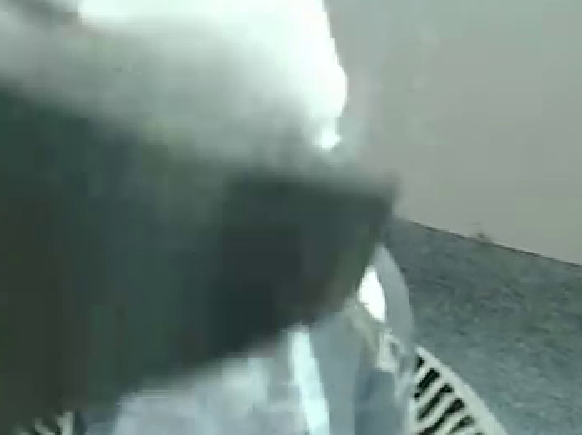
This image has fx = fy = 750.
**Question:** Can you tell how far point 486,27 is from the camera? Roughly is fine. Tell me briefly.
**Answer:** The camera is separated from point 486,27 by 17 inches.

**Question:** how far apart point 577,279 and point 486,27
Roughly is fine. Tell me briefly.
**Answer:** A string stretched from point 577,279 to point 486,27 would measure 6 inches.

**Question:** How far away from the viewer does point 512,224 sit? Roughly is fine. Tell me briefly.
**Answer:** Point 512,224 lies at roughly 19 inches from the camera.

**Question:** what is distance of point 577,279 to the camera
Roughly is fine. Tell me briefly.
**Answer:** The estimated depth of point 577,279 from the camera is 18 inches.

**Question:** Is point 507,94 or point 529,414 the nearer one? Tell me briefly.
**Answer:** Between point 507,94 and point 529,414, the one that comes first in depth is point 529,414.

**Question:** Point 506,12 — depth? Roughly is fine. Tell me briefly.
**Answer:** Point 506,12 is at a depth of 17 inches.

